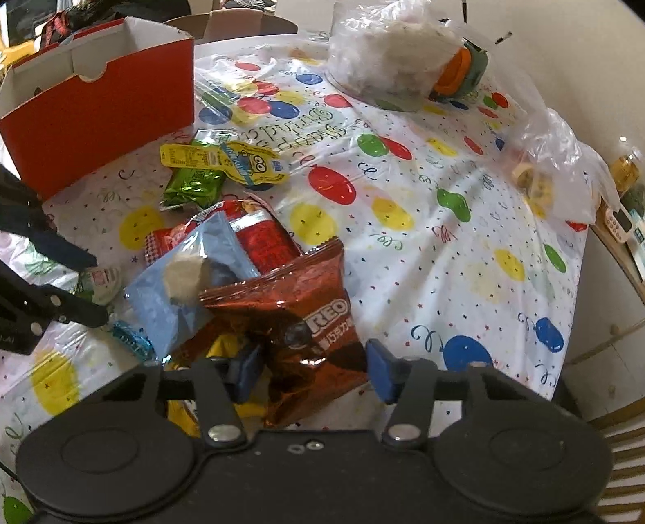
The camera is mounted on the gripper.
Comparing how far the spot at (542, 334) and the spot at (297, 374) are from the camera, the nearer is the spot at (297, 374).
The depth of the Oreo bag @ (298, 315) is 130 mm.
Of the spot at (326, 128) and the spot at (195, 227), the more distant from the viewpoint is the spot at (326, 128).
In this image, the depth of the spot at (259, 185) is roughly 262 mm.
